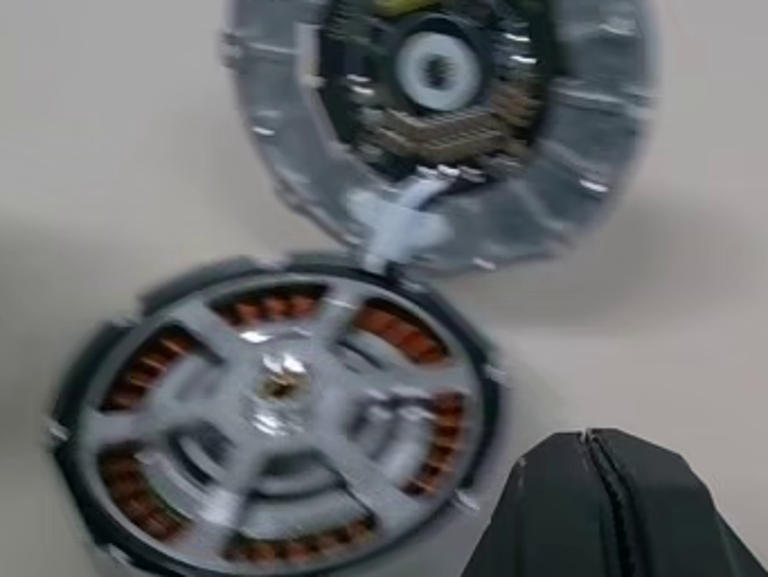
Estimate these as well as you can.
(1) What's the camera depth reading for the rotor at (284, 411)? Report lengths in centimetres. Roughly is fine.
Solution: The camera is 19 cm from the rotor at (284, 411).
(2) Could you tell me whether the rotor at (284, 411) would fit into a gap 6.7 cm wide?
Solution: no
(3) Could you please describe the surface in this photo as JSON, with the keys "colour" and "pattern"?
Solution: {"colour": "light grey-beige", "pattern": "plain"}
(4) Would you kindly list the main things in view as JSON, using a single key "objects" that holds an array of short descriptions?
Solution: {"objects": ["round motor part with spokes and copper-coloured windings", "round grey metal housing with electronics inside", "white connector between the two round parts", "dark gripper fingers"]}
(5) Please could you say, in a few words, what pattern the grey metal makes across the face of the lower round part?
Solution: Spokes radiating from the centre
